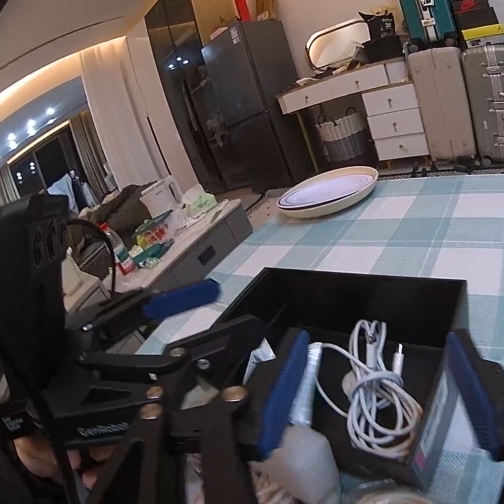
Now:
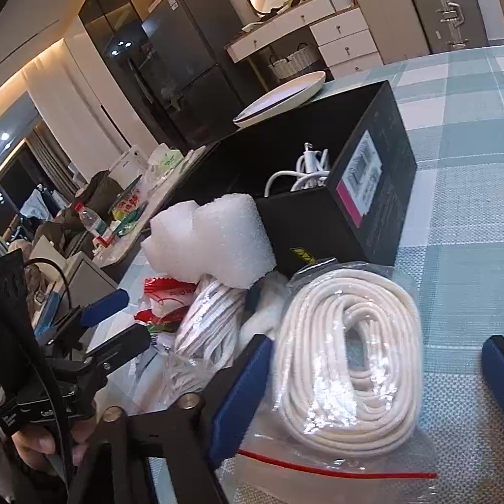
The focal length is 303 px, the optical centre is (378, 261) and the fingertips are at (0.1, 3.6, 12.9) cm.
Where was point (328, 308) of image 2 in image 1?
out of view
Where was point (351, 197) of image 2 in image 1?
[422, 451]
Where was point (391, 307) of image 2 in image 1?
out of view
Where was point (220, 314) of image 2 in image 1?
out of view
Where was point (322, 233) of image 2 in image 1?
[388, 469]
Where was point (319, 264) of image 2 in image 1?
[377, 482]
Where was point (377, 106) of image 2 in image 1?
[456, 324]
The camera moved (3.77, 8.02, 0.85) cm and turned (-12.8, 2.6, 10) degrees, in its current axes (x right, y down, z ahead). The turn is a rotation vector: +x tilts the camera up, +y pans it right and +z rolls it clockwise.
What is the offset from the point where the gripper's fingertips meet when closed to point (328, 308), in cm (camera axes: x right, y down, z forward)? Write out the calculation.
Same point in image 1: out of view, so can't triangulate
Depth by eye ≈ 12.3 cm
Right of the camera = (x − centre x) × depth ÷ focal length = (328 − 378) × 12.3 ÷ 303 = -2.0 cm
Down from the camera = (y − centre y) × depth ÷ focal length = (308 − 261) × 12.3 ÷ 303 = 1.9 cm
From the fingertips = (right, down, depth) − fingertips = (-2.0, 1.9, 12.3) − (0.1, 3.6, 12.9) = (-2.1, -1.7, -0.6) cm
Between the fingers? maybe
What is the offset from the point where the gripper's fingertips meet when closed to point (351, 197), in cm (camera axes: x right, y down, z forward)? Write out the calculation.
Same point in image 1: (422, 451)
Lens distortion: too large to triangulate
Depth by eye ≈ 12.4 cm
Right of the camera = (x − centre x) × depth ÷ focal length = (351 − 378) × 12.4 ÷ 303 = -1.1 cm
Down from the camera = (y − centre y) × depth ÷ focal length = (197 − 261) × 12.4 ÷ 303 = -2.6 cm
From the fingertips = (right, down, depth) − fingertips = (-1.1, -2.6, 12.4) − (0.1, 3.6, 12.9) = (-1.2, -6.2, -0.5) cm
Between the fingers? no
